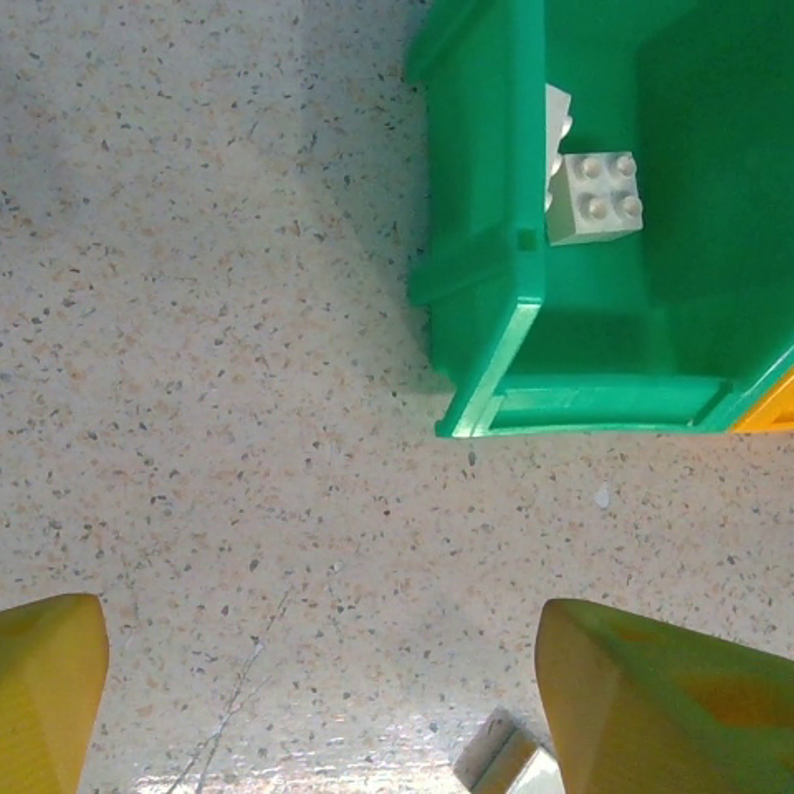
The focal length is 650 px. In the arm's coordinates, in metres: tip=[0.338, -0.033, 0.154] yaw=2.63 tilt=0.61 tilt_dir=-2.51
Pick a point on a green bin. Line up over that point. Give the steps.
Green bin: at (662, 330)
Going straight down, the gripper lands at: (210, 522)
Gap right in the picture ≈ 0.183 m
Gap up in the picture ≈ 0.074 m
Picture right, in the arm's axes = (cos(yaw), sin(yaw)) = (cos(2.63), sin(2.63)) = (-0.872, 0.490)
Picture up, in the arm's axes = (-sin(yaw), cos(yaw)) = (-0.490, -0.872)
Move = gap right × picture right + gap up × picture up = 0.183 × (-0.872, 0.490) + 0.074 × (-0.490, -0.872) = (-0.196, 0.025) m
New position = tip + move = (0.338, -0.033) + (-0.196, 0.025) = (0.142, -0.008) m
Distance to move = √((-0.196)² + 0.025²) = 0.198 m
Lined up already (within 0.02 m)? 0.198 ≥ 0.02, so no
